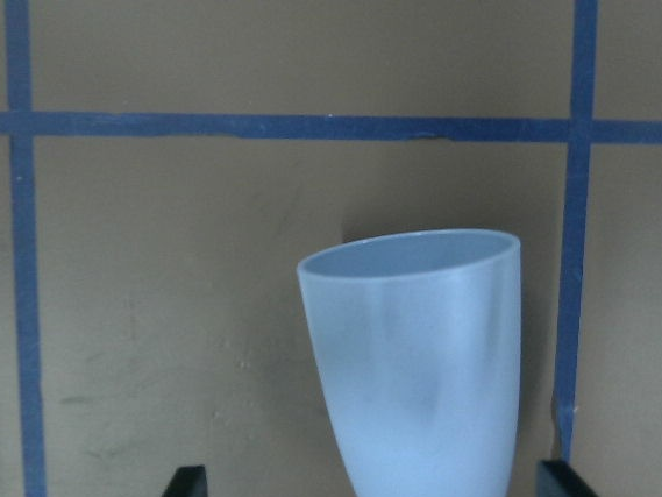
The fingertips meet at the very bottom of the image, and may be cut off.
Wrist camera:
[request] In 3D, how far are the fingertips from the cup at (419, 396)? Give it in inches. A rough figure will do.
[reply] ~1in
